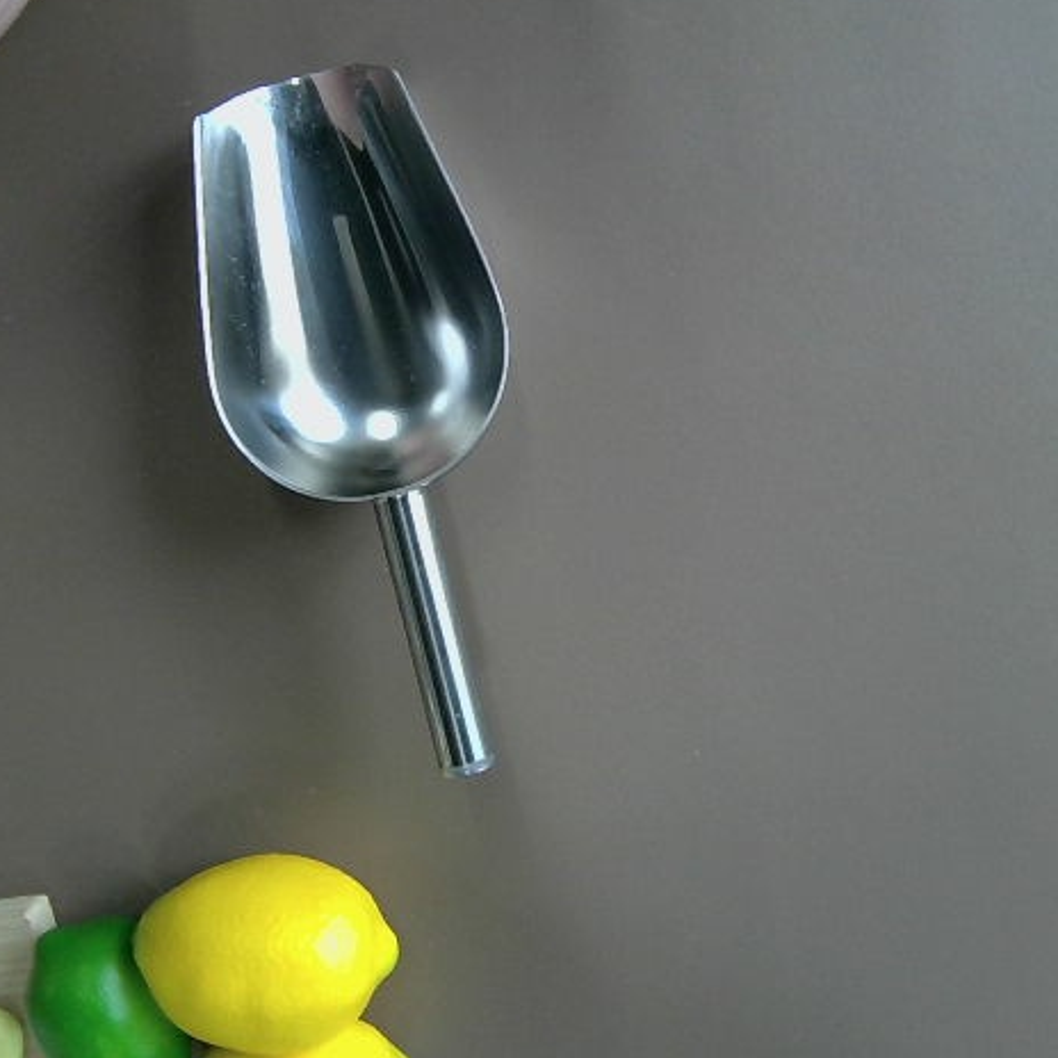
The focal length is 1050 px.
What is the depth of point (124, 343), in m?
0.38
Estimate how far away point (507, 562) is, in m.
0.39
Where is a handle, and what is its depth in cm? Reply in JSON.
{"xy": [407, 525], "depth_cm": 33.9}
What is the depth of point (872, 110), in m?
0.36
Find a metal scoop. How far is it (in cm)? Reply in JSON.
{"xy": [352, 306], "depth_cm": 35.4}
